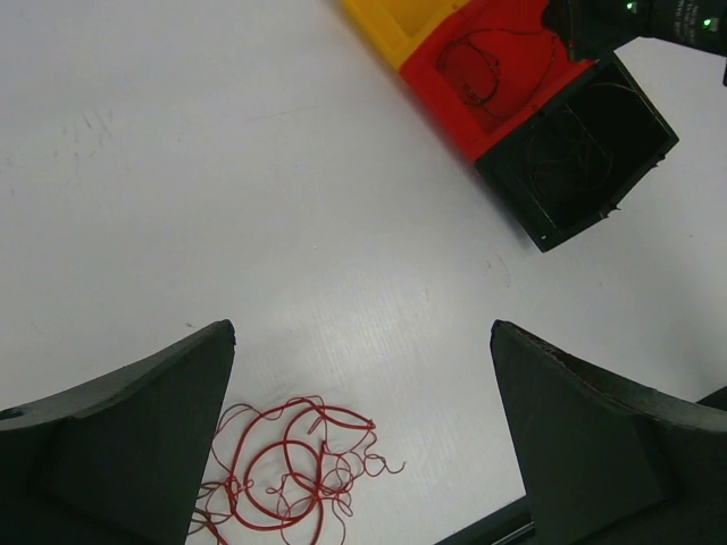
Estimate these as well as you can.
Question: Can you tell me if the black open-top plastic bin at (x=563, y=169) is right or left of the yellow open-top plastic bin at (x=382, y=19) in this shot?
Answer: Right.

Question: As seen in the frame, should the black open-top plastic bin at (x=563, y=169) be carried up or down to reach the yellow open-top plastic bin at (x=382, y=19)?
Answer: Up.

